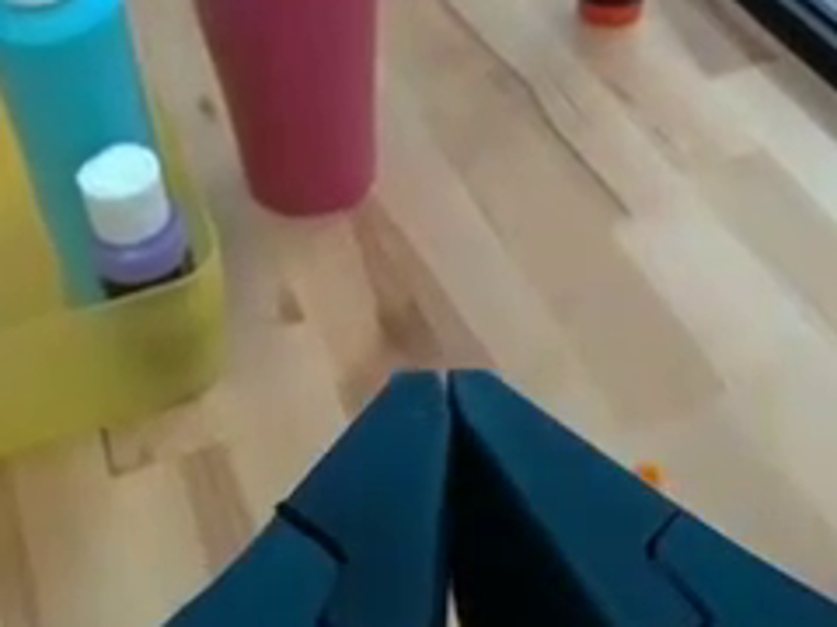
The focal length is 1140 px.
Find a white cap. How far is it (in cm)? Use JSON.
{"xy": [120, 179], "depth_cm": 36.2}
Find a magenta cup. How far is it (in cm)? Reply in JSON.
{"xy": [287, 12], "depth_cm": 41.3}
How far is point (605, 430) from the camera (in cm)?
39.9
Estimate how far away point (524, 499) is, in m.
0.080
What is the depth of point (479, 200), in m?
0.491
